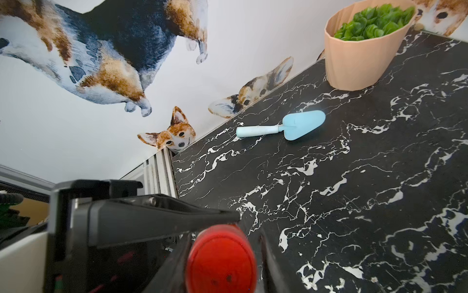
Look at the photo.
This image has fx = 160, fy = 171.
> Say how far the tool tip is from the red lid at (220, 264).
0.018 m.
